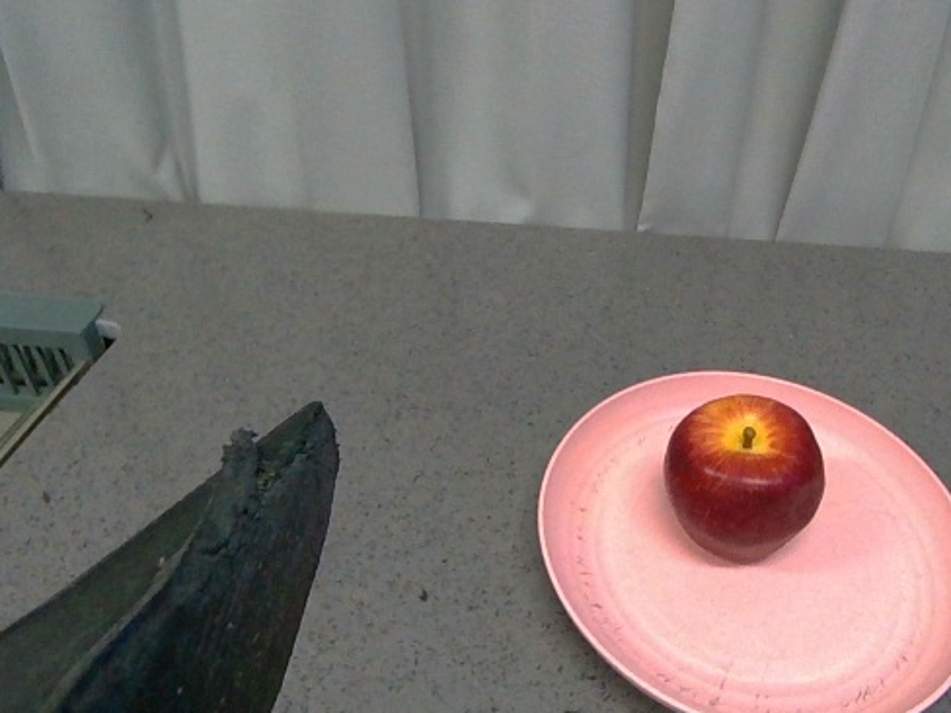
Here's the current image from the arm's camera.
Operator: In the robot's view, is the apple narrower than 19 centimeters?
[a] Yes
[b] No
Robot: [a]
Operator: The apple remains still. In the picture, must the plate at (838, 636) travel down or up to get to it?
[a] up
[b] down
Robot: [a]
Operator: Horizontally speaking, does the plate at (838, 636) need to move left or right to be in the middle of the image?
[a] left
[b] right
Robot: [a]
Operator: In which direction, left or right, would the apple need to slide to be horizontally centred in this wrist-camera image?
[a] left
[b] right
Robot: [a]
